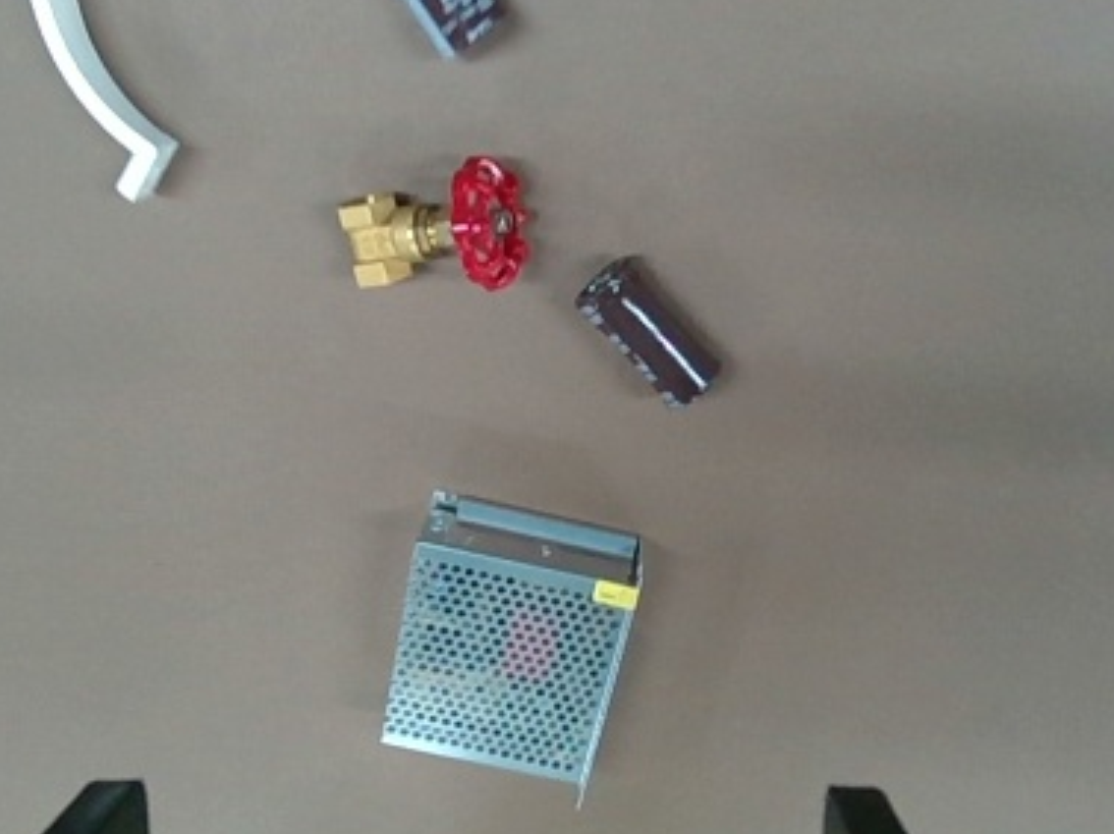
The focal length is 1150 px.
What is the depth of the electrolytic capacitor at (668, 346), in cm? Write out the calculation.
Actual size ≈ 6.7 cm
Opposite edges: (597, 272), (709, 389)
Apparent size = √((709 - 597)² + (389 - 272)²) = 162 px
Depth = focal length × actual size / apparent size = 1150 × 6.7 / 162 = 47.6 cm
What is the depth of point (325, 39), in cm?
45.4
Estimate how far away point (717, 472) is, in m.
0.511
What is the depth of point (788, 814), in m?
0.576
